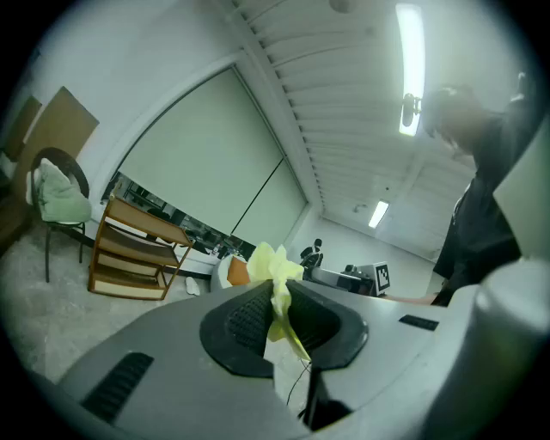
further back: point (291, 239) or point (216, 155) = point (291, 239)
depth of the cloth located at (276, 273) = 0.1m
